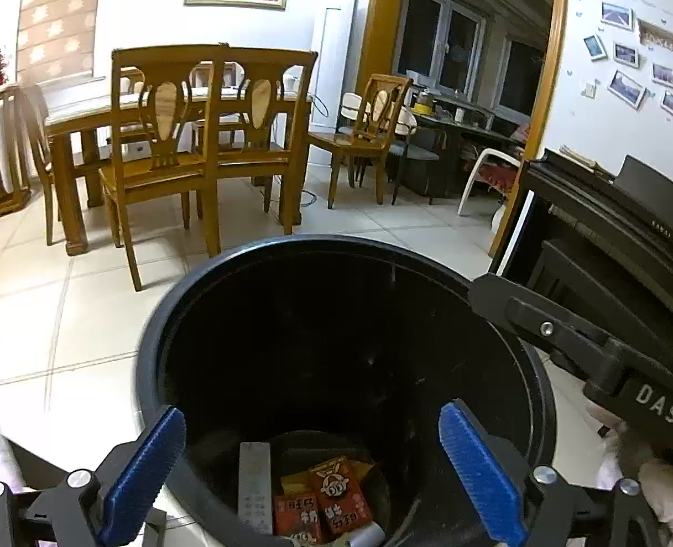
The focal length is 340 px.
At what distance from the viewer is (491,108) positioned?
13.637 feet

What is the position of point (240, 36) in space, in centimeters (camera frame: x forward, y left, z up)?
(263.5, 85.5, 232.3)

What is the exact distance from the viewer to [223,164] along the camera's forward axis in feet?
4.74

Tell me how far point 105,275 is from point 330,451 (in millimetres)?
1483

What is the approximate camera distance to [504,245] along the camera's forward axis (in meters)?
1.63

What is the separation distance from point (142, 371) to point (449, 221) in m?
2.74

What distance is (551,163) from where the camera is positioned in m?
1.32

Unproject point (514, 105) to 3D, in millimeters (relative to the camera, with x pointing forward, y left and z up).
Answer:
(4124, -2625, 2545)

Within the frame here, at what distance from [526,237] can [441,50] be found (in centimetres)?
345.6

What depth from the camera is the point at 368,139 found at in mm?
2602

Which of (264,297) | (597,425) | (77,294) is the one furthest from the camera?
(77,294)

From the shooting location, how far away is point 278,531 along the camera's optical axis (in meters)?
0.30

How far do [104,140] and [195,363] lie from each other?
2.70 meters

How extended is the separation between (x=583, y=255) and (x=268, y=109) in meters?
1.53

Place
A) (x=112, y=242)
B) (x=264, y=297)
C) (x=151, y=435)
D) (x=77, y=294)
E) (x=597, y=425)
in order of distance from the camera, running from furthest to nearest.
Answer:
(x=112, y=242)
(x=77, y=294)
(x=597, y=425)
(x=264, y=297)
(x=151, y=435)

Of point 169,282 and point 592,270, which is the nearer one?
point 592,270

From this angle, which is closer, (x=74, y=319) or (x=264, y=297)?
(x=264, y=297)

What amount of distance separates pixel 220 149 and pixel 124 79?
1819mm

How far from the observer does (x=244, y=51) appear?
1.12 m

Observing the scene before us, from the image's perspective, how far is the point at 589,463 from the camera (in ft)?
2.87

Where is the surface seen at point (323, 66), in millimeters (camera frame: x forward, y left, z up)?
(2861, 89, 2005)

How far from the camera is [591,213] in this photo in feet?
3.55

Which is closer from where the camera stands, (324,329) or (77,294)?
(324,329)
